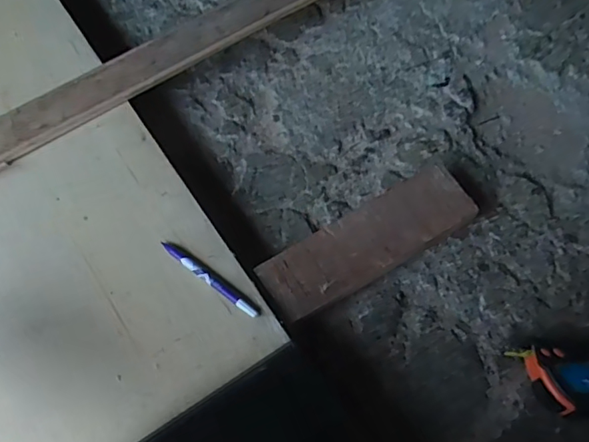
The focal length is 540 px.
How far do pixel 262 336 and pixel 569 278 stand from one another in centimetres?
34.3

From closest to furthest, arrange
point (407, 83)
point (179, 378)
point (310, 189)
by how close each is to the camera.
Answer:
point (179, 378) → point (310, 189) → point (407, 83)

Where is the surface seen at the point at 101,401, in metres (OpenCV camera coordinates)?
(-0.187, 0.175, 0.498)

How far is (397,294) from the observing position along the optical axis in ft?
1.929

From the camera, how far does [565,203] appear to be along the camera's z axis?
0.631m

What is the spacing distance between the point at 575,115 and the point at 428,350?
0.358m

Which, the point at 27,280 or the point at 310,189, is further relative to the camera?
the point at 310,189

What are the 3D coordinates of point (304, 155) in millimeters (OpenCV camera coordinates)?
(11, -77, 670)

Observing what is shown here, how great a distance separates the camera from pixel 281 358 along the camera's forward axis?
0.499 meters

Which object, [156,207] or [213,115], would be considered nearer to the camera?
[156,207]

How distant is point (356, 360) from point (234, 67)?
0.422m

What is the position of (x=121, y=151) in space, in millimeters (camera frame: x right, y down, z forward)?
(-197, -76, 615)

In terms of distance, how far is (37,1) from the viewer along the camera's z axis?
720mm

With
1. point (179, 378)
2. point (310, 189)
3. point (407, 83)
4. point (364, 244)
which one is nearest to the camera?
point (179, 378)

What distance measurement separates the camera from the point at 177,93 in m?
0.714

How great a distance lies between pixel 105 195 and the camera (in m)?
0.593

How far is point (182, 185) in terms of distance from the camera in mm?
596

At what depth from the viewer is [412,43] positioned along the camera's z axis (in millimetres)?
734

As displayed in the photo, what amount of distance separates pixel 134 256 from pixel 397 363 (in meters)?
0.298

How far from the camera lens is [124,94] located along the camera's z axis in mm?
638

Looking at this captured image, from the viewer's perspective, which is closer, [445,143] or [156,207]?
[156,207]

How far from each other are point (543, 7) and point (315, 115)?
0.326 m

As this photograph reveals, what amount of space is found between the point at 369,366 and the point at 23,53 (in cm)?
56.4
